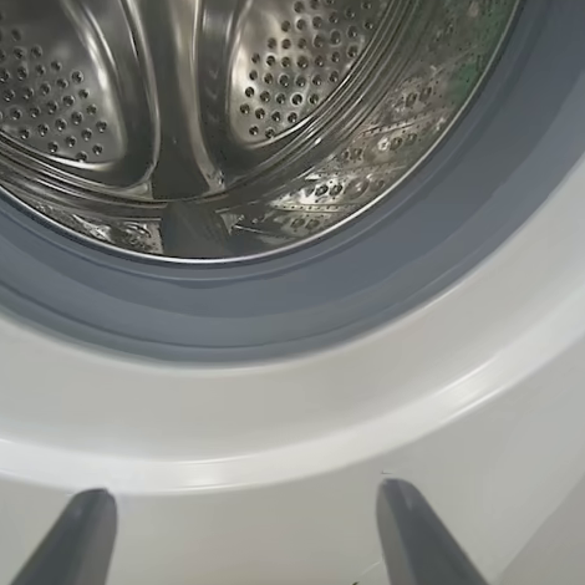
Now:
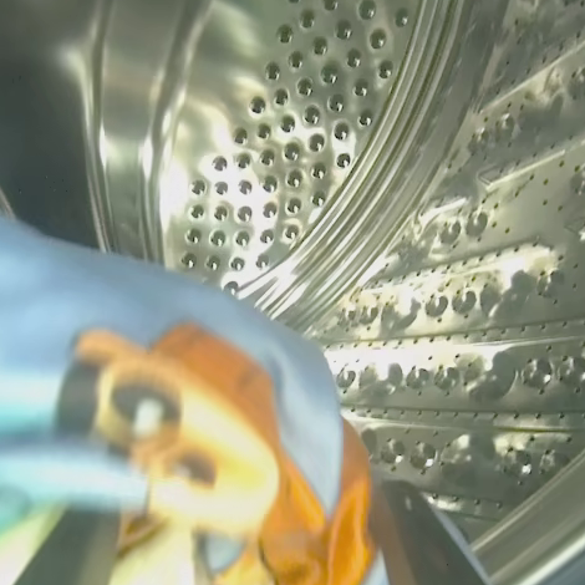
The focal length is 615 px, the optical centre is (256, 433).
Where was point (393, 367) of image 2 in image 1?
[365, 179]
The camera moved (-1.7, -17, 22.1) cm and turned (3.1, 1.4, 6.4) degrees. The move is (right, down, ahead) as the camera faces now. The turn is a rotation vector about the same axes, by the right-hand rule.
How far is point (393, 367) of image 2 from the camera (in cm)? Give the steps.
Same point in image 1: (365, 179)
Lens distortion: small
Without the rotation = (365, 179) rotated by (-3.1, -1.4, -6.4) degrees = (321, 208)
Disparity in y = 208 − 367 = -159 px
Pixels from centre = 208 − 433 = -225 px
Depth = (focal length × move down − pixels from centre × move ahead) / disparity = (615 × (-17) − (-225) × 22.1) / (-159) = (-10455 − (-4972.5)) / (-159) = -5482.5 / (-159) = 34.5 cm
